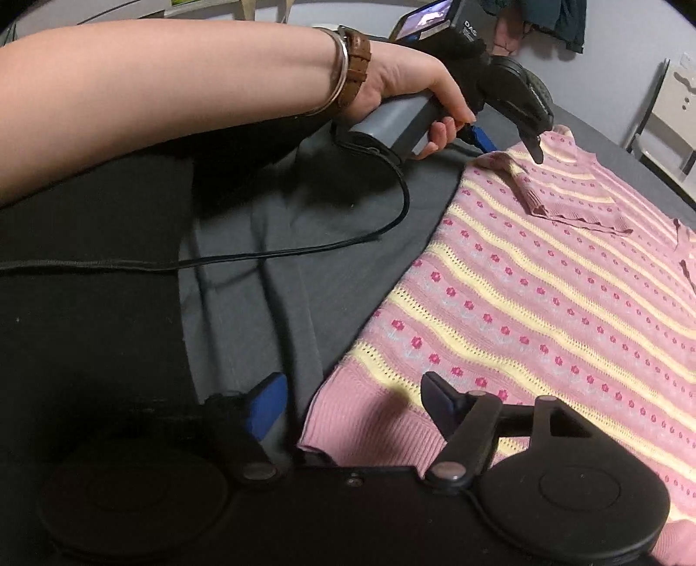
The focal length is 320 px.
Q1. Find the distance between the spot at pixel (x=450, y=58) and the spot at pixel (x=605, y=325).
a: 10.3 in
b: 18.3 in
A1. a

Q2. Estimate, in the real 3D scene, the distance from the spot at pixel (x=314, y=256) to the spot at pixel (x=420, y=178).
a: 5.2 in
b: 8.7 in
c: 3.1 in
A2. a

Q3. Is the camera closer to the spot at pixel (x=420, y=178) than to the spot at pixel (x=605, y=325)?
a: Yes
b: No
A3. b

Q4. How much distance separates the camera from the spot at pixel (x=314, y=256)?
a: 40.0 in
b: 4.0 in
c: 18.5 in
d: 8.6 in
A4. d

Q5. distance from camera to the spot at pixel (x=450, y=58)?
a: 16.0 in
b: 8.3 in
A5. b

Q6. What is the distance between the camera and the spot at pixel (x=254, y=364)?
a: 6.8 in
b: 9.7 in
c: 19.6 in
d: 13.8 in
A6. a

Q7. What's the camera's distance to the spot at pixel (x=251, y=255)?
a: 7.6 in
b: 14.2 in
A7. a

